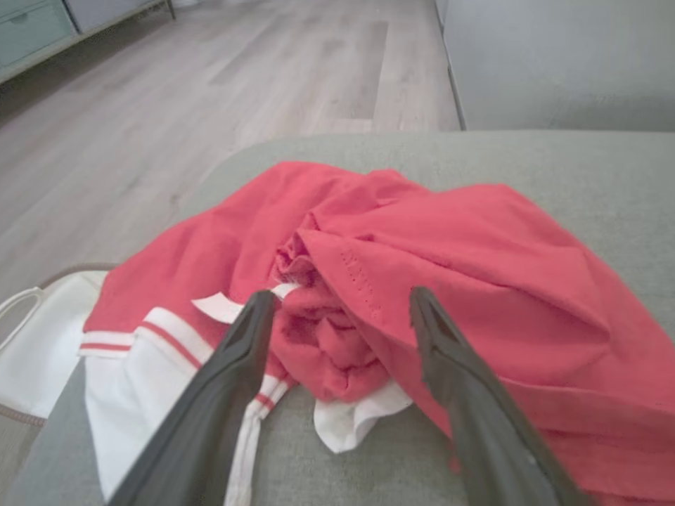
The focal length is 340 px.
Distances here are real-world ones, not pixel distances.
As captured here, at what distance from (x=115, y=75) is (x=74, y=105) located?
32.5 cm

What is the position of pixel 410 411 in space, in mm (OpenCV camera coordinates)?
(33, 72, 151)

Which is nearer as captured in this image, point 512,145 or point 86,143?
point 512,145

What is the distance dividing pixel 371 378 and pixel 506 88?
0.631 metres

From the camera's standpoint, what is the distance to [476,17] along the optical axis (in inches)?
34.25

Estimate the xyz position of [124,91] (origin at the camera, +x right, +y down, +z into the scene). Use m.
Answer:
(-0.927, -0.708, 1.508)

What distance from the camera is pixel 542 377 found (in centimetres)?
10.9

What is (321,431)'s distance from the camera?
0.143 metres

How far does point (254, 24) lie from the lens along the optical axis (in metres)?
2.131

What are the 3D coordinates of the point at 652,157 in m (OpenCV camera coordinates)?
(0.259, -0.079, 0.273)

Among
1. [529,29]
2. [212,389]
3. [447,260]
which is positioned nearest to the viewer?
[212,389]

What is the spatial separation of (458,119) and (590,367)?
112.3 cm

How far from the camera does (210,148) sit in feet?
3.594

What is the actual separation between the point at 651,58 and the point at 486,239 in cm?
57.8

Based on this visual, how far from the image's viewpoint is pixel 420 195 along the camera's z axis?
192 millimetres

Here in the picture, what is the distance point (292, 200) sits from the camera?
0.211 meters

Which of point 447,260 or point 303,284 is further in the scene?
point 303,284

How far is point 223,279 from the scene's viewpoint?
0.643 ft

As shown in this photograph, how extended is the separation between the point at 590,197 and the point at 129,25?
307.1 centimetres

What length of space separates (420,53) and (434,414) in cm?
177.2

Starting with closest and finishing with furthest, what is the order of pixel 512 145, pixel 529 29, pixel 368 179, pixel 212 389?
pixel 212 389
pixel 368 179
pixel 512 145
pixel 529 29

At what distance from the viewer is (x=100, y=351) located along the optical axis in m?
0.193

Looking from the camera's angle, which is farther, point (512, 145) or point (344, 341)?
point (512, 145)
